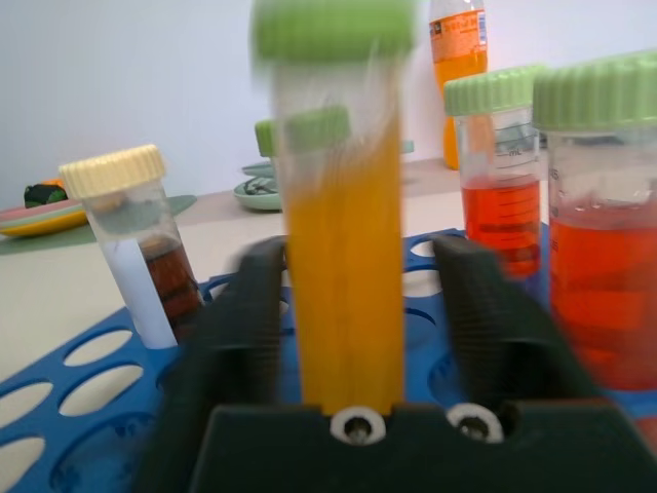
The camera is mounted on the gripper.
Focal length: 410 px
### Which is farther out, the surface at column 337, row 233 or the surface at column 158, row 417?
It's the surface at column 337, row 233.

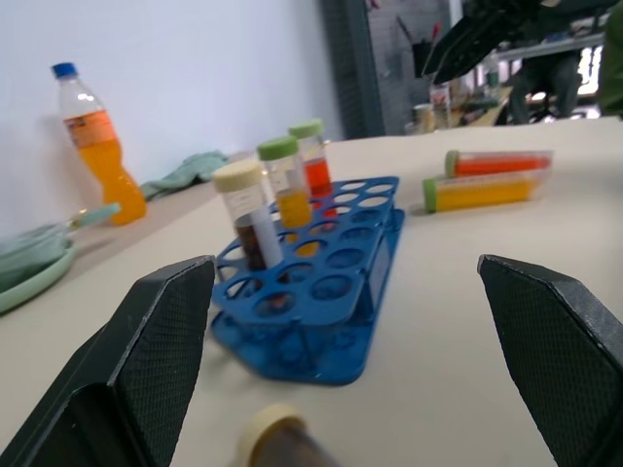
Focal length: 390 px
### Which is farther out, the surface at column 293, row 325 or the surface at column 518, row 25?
It's the surface at column 518, row 25.

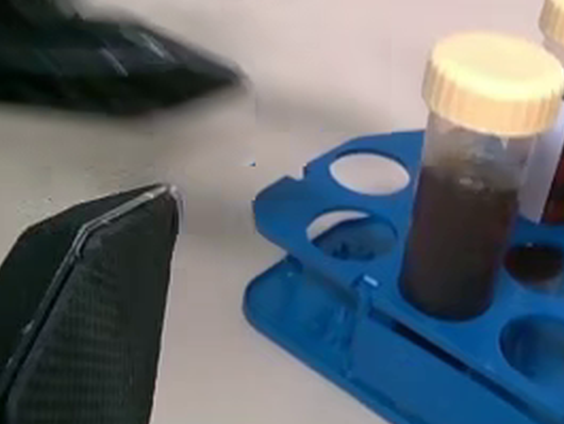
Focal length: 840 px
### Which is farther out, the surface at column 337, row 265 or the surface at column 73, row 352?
It's the surface at column 337, row 265.

